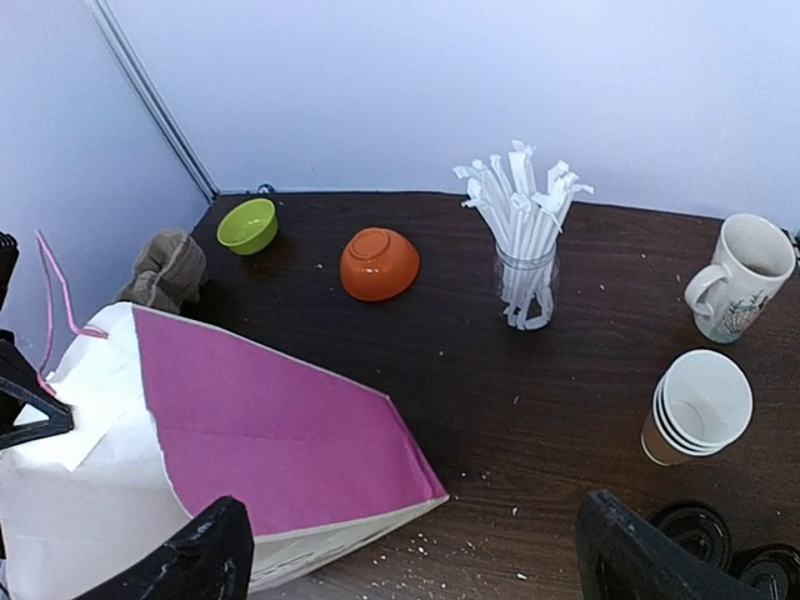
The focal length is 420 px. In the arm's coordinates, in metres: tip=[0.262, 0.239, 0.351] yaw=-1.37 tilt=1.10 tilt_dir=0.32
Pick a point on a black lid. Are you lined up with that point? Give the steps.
Black lid: at (693, 524)
Spot straight below the gripper: (490, 566)
Error right in the image ~ 0.168 m
Error up in the image ~ -0.002 m
Image right, in the arm's axes = (cos(yaw), sin(yaw)) = (cos(-1.37), sin(-1.37)) = (0.199, -0.980)
Image up, in the arm's axes = (-sin(yaw), cos(yaw)) = (0.980, 0.199)
Move = error right * image right + error up * image up = 0.168 * (0.199, -0.980) + (-0.002) * (0.980, 0.199) = (0.031, -0.165) m
New position = tip + move = (0.262, 0.239) + (0.031, -0.165) = (0.293, 0.074) m
Length of the move = sqrt(0.031**2 + (-0.165)**2) = 0.168 m
Lined up (within 0.02 m)? 0.168 >= 0.02, so no
